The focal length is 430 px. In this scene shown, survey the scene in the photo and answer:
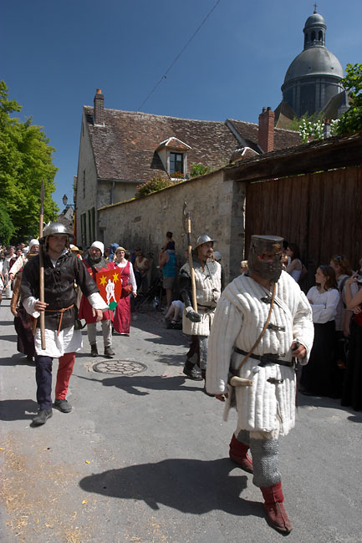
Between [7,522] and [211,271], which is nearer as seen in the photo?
[7,522]

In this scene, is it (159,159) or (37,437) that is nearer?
(37,437)

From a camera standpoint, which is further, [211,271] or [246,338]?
[211,271]

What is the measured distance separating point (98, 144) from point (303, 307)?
72.7ft

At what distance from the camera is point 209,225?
9555mm

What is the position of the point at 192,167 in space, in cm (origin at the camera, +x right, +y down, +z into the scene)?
(57, -509, 2083)

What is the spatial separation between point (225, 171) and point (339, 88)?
62.2 metres

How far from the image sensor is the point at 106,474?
322cm

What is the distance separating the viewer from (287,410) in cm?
273

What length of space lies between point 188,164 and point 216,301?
1831 centimetres

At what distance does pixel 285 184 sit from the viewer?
7.63m

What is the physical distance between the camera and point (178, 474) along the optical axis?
128 inches

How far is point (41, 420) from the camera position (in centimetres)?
407

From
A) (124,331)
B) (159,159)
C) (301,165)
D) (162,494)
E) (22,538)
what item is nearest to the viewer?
(22,538)

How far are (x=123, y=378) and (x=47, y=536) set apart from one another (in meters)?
3.13

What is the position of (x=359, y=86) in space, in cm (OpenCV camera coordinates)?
(286, -297, 684)

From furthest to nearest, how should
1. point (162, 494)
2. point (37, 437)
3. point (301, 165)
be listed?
point (301, 165)
point (37, 437)
point (162, 494)

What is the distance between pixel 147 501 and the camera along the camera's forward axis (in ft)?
9.50

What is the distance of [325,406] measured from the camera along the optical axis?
4824 mm

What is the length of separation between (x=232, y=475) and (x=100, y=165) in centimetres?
2088

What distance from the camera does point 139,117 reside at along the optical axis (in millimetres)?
25750

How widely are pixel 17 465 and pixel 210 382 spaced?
1.76 m

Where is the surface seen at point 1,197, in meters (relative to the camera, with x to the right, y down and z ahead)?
(-11.34, -4.67, 26.88)
